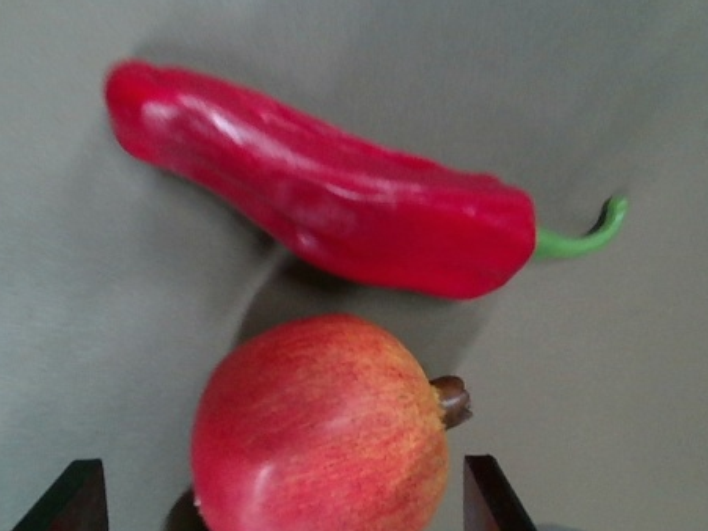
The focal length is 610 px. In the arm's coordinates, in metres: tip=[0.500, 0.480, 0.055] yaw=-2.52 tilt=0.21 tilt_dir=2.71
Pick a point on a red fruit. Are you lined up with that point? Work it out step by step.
Red fruit: pixel (317, 446)
Spot straight below the gripper: (285, 468)
Offset right in the picture ≈ 0.008 m
Offset up in the picture ≈ 0.010 m
Picture right, in the arm's axes = (cos(yaw), sin(yaw)) = (cos(-2.52), sin(-2.52)) = (-0.813, -0.582)
Picture up, in the arm's axes = (-sin(yaw), cos(yaw)) = (0.582, -0.813)
Move = offset right × picture right + offset up × picture up = 0.008 × (-0.813, -0.582) + 0.010 × (0.582, -0.813) = (-0.001, -0.013) m
Target = tip + move = (0.500, 0.480) + (-0.001, -0.013) = (0.499, 0.467) m
Distance to move = √((-0.001)² + (-0.013)²) = 0.013 m
Lined up (within 0.02 m)? 0.013 < 0.02, so yes
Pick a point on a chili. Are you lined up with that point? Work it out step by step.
Chili: pixel (317, 194)
Spot straight below the gripper: (285, 468)
Offset right in the picture ≈ 0.012 m
Offset up in the picture ≈ 0.071 m
Picture right, in the arm's axes = (cos(yaw), sin(yaw)) = (cos(-2.52), sin(-2.52)) = (-0.813, -0.582)
Picture up, in the arm's axes = (-sin(yaw), cos(yaw)) = (0.582, -0.813)
Move = offset right × picture right + offset up × picture up = 0.012 × (-0.813, -0.582) + 0.071 × (0.582, -0.813) = (0.032, -0.065) m
Target = tip + move = (0.500, 0.480) + (0.032, -0.065) = (0.532, 0.415) m
Distance to move = √(0.032² + (-0.065)²) = 0.072 m
Lined up (within 0.02 m)? 0.072 ≥ 0.02, so no
